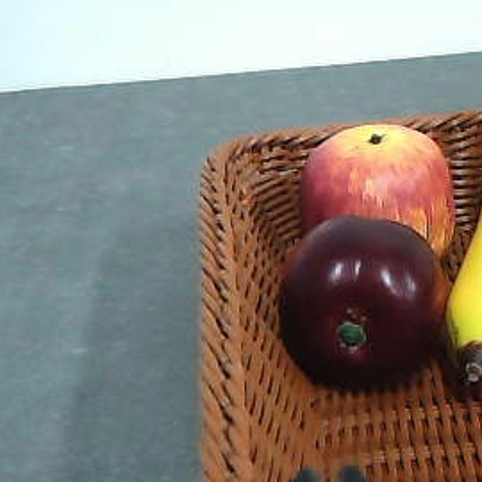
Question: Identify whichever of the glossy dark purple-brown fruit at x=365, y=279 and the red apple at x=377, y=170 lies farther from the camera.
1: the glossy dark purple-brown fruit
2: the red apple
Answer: 2

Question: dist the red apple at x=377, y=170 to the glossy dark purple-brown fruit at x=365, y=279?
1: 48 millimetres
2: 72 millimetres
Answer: 2

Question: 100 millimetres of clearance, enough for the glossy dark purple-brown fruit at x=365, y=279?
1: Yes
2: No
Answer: 1

